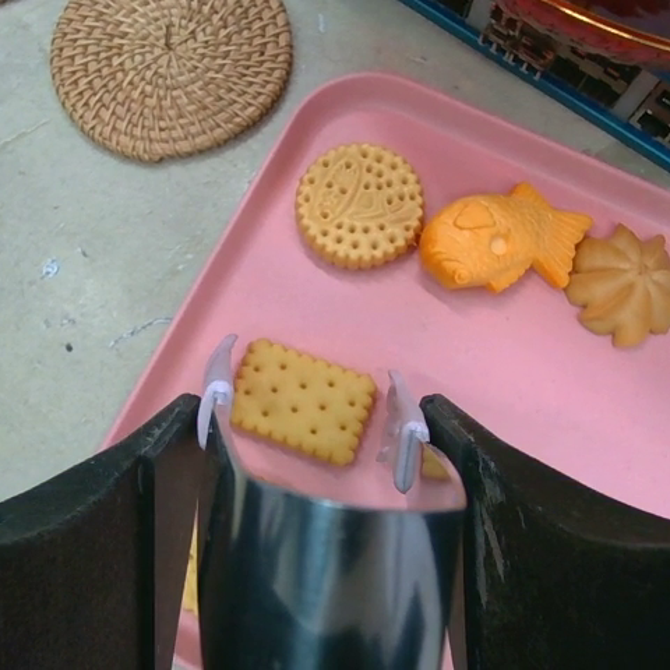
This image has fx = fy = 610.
**Which side of the image would the flower cookie at pixel (627,286) move toward on its way to the rectangular cracker, the left or the right?**
left

**Based on the photo, is the round cookie at pixel (359,205) too wide to grip with fingers that open to 4.3 inches?**
no

**Which horizontal direction does the fish pastry take toward the round cookie at pixel (359,205) in this image, right or left?**
left

**in the photo, does the rectangular cracker have to go down or up to get to the flower cookie at pixel (627,286)?**
up

**To be placed on the fish pastry, does the rectangular cracker have to go down or up in the frame?**
up

**In the photo, compared with the round cookie at pixel (359,205), is the rectangular cracker down or up?**
down

